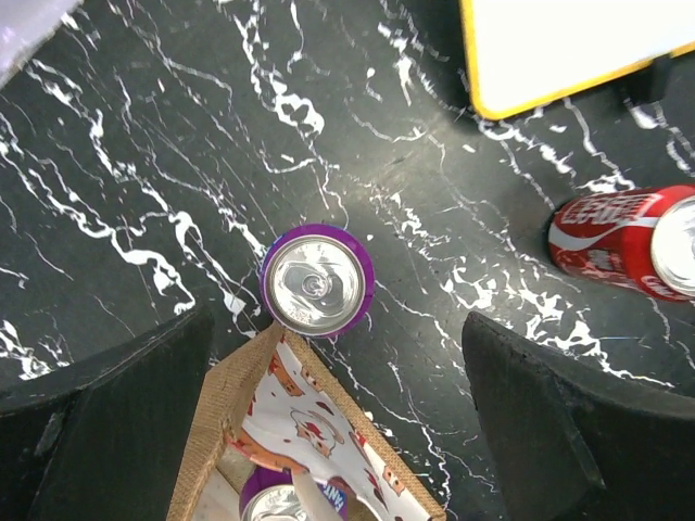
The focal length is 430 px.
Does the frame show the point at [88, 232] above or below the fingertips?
above
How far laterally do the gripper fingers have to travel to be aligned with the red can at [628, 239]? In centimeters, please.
right 16.0
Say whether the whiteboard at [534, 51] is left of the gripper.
no
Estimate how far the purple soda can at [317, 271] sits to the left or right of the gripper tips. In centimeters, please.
left 1.0
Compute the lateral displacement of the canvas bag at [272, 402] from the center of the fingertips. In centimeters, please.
left 3.9
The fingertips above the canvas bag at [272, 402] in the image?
yes
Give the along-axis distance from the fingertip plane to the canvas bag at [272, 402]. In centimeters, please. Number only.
1.8
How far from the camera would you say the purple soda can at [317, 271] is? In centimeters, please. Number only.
22.5
